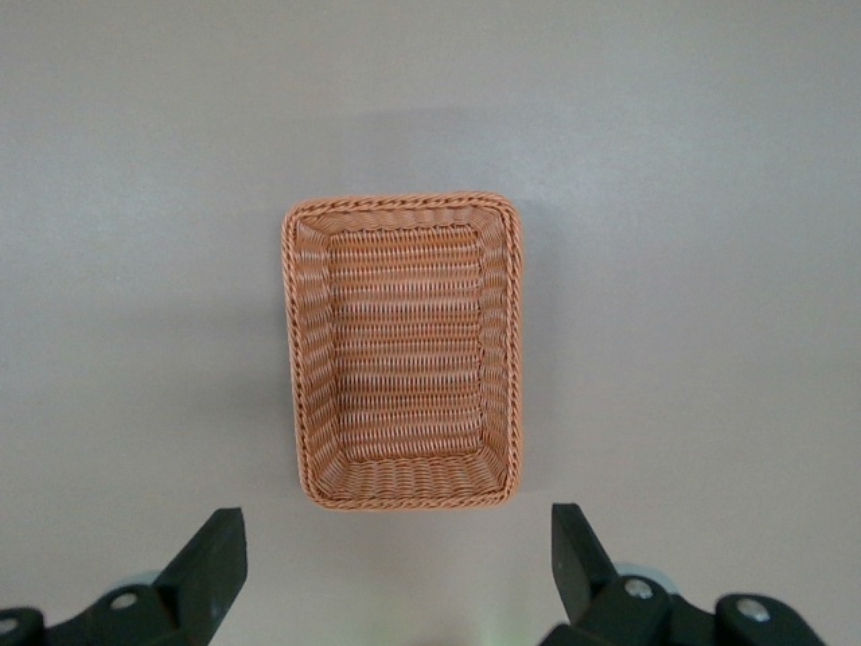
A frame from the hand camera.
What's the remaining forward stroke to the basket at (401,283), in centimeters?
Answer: 44.5 centimeters
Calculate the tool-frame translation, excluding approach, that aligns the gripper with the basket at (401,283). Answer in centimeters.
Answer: 2.2 centimeters left, then 5.7 centimeters up
